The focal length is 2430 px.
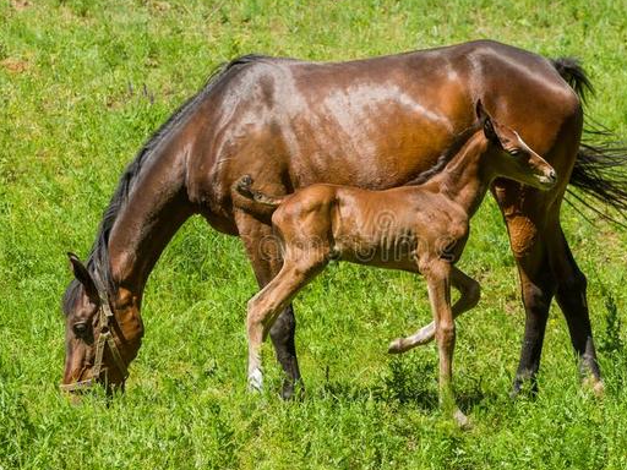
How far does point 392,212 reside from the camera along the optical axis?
48.0ft

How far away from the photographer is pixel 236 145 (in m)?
15.6

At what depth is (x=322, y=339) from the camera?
61.2ft

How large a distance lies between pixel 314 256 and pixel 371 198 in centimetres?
50

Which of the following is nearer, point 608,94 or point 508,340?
point 508,340

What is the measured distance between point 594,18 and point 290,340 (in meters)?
14.5

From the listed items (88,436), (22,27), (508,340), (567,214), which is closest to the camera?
(88,436)

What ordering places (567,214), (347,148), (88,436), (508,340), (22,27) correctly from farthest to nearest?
1. (22,27)
2. (567,214)
3. (508,340)
4. (347,148)
5. (88,436)

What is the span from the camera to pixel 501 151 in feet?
48.0

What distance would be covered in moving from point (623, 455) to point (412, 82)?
13.5ft

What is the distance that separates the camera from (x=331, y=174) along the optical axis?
15.8 metres

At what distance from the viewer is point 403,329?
19.4 m

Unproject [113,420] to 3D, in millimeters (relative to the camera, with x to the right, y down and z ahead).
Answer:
(-1104, 1023, 13422)

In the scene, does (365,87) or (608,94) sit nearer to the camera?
(365,87)

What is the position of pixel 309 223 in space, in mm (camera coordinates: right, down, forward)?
(-26, -69, 14516)

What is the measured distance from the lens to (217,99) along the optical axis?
52.7ft

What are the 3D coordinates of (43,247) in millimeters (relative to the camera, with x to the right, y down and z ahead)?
(-2304, 110, 20767)

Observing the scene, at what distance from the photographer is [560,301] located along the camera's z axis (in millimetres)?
17066

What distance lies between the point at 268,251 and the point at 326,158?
83cm

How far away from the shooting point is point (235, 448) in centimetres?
1300

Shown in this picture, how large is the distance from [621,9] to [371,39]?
365 centimetres

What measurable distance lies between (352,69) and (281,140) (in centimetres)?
83
